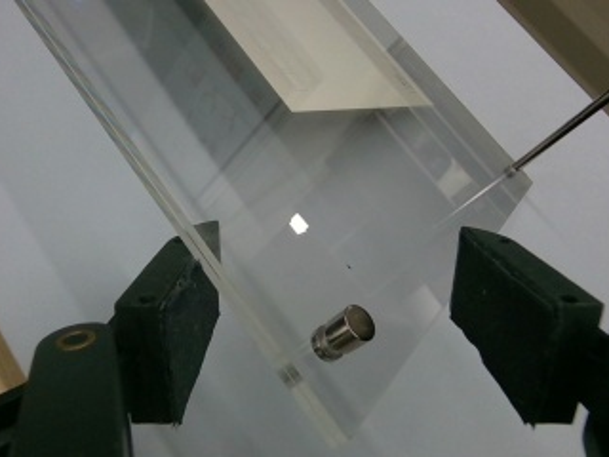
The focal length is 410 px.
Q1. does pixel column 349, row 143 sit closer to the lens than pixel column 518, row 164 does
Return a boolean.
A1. True

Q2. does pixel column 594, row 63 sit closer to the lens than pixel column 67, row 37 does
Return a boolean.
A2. False

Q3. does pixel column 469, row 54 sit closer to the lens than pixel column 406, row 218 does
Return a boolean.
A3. False

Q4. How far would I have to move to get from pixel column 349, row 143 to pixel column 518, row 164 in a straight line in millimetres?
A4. Around 123 mm

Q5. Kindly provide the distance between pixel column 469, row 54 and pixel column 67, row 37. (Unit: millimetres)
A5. Around 286 mm

